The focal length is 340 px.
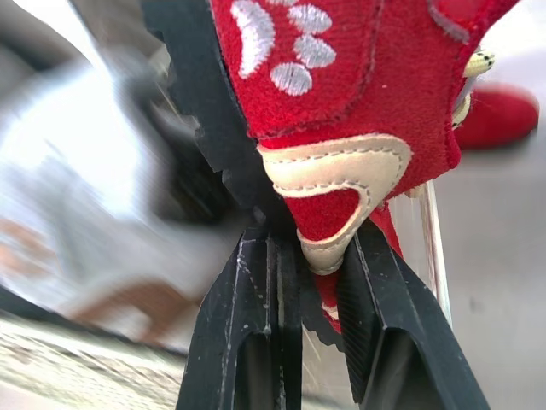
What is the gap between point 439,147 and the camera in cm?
6.5

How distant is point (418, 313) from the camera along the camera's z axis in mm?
60

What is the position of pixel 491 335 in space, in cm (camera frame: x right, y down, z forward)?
(13.1, 8.0, 20.4)

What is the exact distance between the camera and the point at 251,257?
0.070 m

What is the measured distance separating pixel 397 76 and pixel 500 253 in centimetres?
23.5

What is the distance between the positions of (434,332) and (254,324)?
0.104 feet

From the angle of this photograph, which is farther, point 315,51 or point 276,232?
point 276,232

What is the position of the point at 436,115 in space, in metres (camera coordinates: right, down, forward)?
(0.029, -0.016, 0.061)

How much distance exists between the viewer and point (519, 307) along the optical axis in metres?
0.210

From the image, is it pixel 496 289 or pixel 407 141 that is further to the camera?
pixel 496 289

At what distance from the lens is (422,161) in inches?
2.61

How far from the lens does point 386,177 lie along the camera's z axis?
0.062 meters

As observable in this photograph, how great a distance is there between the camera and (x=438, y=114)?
0.200 ft

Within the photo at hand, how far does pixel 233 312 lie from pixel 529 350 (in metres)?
0.211

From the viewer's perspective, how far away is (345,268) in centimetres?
7.3

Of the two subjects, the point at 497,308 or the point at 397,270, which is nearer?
the point at 397,270

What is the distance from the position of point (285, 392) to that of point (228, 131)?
5.4 centimetres

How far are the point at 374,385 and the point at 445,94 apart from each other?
2.21 inches

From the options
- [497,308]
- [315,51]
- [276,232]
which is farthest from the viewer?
[497,308]

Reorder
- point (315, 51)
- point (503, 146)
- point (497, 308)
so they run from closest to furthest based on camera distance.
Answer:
1. point (315, 51)
2. point (497, 308)
3. point (503, 146)

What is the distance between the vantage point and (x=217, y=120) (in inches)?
2.60

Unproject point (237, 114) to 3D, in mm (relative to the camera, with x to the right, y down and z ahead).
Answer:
(-8, -17, 65)
